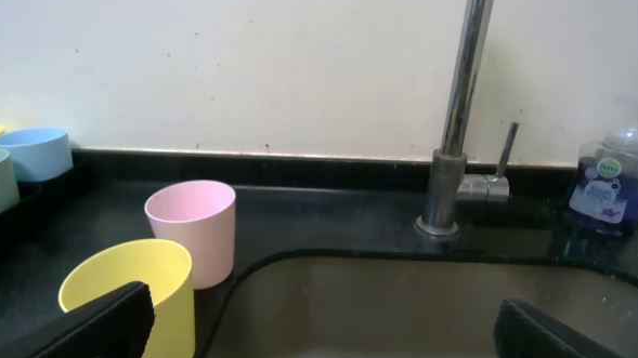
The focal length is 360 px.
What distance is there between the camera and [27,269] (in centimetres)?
35.1

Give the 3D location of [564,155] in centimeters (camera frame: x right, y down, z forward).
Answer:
(35.1, -3.4, 49.8)

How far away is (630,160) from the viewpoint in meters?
0.41

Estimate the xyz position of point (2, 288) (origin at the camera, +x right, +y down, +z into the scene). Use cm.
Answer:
(-29.3, 10.1, 32.8)

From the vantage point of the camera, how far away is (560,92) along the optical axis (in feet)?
1.52

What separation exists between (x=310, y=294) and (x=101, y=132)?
372 millimetres

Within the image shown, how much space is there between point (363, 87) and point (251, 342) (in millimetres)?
333

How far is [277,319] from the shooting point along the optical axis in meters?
0.39

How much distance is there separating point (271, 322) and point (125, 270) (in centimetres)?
18.0

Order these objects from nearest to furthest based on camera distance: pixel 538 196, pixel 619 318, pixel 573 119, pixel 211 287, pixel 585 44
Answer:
pixel 211 287
pixel 619 318
pixel 585 44
pixel 573 119
pixel 538 196

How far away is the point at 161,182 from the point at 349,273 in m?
0.30

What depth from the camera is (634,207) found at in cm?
41.8

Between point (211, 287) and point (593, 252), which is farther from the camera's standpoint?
point (593, 252)

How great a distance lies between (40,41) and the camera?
45.6 centimetres

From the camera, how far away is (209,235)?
0.30 meters

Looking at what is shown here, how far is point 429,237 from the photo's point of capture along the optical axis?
41.4 cm

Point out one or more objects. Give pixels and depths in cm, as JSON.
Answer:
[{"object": "steel sink", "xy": [412, 314], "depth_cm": 41.6}, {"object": "blue soap bottle", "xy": [612, 177], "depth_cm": 41.5}, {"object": "pink cup", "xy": [193, 231], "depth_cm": 29.2}, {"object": "yellow cup", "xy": [171, 329], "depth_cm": 22.5}, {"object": "tap", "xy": [460, 118], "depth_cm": 37.0}]
